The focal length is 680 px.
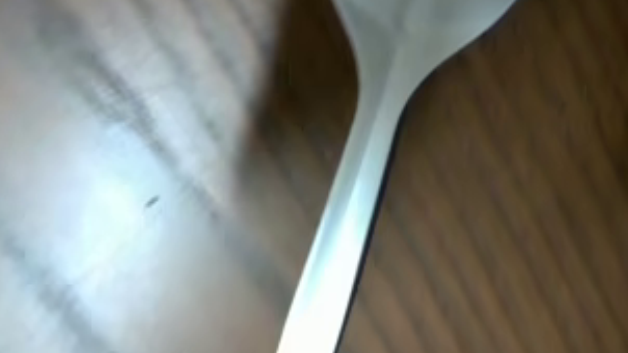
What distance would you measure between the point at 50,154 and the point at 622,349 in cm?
12.7

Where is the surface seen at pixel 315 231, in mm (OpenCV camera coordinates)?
(0, 11, 139)

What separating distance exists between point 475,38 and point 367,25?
0.019 metres

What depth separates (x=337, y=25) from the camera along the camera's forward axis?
0.124 m

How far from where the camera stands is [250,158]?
0.134 meters

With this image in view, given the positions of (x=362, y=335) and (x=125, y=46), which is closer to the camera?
(x=125, y=46)

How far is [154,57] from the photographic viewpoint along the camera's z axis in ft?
0.419

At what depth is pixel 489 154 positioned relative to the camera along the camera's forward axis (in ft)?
0.433

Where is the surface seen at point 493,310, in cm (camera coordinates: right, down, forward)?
(3.8, 2.9, 14.4)

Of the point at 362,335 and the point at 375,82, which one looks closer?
the point at 375,82

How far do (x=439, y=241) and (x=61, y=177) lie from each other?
0.258ft

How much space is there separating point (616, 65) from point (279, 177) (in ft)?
0.217

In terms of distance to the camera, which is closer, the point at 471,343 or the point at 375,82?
the point at 375,82

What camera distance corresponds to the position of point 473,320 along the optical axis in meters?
0.145

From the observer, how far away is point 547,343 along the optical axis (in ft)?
0.478

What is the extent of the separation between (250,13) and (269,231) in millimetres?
44

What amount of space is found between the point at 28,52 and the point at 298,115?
5.3cm

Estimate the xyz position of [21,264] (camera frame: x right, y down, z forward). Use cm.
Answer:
(-6.4, 1.9, 14.5)

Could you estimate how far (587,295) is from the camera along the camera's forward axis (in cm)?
14.2

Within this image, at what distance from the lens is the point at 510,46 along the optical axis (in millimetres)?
124

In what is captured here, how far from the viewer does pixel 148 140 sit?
134 mm
